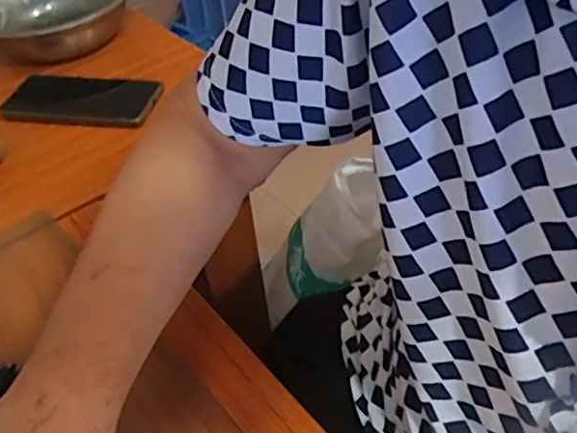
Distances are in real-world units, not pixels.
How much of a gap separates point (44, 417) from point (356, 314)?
29.1 centimetres

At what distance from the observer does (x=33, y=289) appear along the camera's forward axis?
423mm

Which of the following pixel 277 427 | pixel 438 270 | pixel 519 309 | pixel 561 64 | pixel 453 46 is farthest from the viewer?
pixel 277 427

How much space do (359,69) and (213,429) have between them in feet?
0.72

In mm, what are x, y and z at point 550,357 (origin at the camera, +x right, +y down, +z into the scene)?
(123, 66, 273)

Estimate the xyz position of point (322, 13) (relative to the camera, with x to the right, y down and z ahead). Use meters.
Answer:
(0.016, -0.095, 0.271)

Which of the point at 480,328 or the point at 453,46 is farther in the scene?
the point at 480,328

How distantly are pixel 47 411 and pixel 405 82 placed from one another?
207 mm

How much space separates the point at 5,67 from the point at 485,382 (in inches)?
24.64

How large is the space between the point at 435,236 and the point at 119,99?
0.54 metres

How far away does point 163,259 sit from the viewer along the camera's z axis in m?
0.30

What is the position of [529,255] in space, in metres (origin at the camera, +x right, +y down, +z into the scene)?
(0.107, 0.017, 0.259)

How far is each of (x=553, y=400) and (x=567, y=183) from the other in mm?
109

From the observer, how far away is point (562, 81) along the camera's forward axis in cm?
21.7

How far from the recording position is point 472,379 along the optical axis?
0.32 meters

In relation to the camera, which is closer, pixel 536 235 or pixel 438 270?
pixel 536 235

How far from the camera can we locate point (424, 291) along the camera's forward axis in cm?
30.5

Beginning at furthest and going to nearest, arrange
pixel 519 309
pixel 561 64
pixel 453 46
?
pixel 519 309 → pixel 453 46 → pixel 561 64

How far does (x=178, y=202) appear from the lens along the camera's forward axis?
12.45 inches

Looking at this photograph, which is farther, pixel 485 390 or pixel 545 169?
pixel 485 390

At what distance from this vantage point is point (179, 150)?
336 millimetres

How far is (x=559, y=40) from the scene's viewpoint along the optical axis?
212mm

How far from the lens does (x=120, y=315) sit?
0.27 meters
